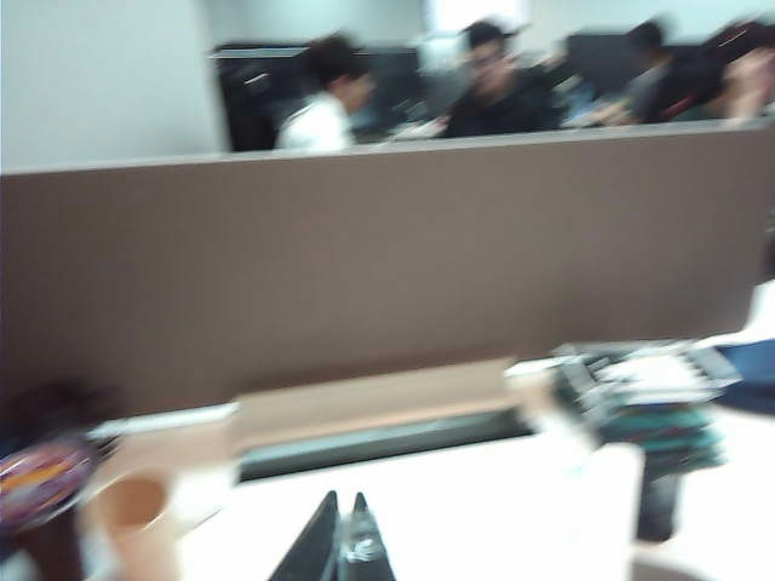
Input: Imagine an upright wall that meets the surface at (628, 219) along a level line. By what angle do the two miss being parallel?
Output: about 0 deg
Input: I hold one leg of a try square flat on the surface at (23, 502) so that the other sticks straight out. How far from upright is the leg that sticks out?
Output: about 9 deg
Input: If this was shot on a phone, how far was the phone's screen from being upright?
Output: about 22 deg
